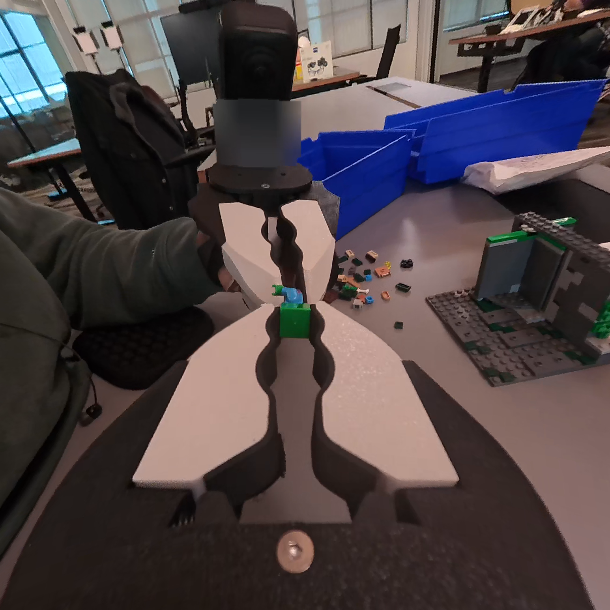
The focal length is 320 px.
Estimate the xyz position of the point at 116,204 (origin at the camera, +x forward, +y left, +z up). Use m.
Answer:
(1.222, 0.721, 0.375)

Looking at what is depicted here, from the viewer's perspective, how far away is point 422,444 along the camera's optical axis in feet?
0.226

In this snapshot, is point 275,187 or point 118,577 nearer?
point 118,577

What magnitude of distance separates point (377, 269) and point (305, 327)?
31.1 centimetres

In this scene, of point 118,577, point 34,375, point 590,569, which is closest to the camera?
point 118,577

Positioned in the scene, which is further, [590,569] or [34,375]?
[34,375]

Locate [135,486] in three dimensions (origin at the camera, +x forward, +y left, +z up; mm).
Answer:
(59, 34, -36)

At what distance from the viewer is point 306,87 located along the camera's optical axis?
2622 mm

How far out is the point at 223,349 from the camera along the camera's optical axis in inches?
3.86

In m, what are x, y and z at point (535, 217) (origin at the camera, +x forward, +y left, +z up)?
(0.307, -0.211, 0.078)

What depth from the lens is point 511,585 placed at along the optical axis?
0.044 metres

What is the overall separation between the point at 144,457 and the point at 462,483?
0.215 feet

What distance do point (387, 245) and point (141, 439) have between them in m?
0.449

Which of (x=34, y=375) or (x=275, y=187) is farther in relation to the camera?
(x=34, y=375)

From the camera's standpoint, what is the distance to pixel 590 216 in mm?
444

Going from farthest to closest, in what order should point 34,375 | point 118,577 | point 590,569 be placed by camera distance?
point 34,375 > point 590,569 > point 118,577

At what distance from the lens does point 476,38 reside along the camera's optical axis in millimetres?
2945

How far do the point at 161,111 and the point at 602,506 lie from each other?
182.5 centimetres

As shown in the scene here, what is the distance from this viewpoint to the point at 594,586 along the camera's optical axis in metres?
0.155

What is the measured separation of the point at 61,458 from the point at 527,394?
393 mm

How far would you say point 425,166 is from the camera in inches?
22.51

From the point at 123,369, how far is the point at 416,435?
330 mm

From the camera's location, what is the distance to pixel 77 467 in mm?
62
